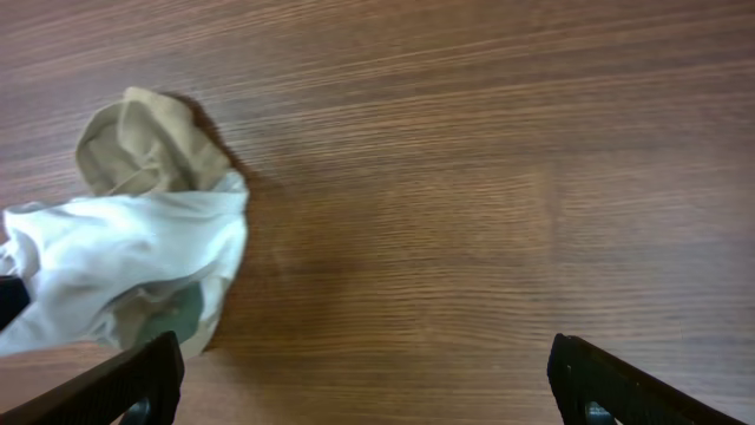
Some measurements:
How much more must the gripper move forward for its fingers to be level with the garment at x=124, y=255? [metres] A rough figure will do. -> 0.11 m.
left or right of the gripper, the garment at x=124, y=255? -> Left.
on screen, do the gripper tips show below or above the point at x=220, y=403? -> Above.
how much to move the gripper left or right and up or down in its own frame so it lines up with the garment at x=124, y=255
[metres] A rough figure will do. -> Left: 0.14 m / down: 0.04 m.
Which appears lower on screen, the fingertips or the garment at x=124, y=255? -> The fingertips.
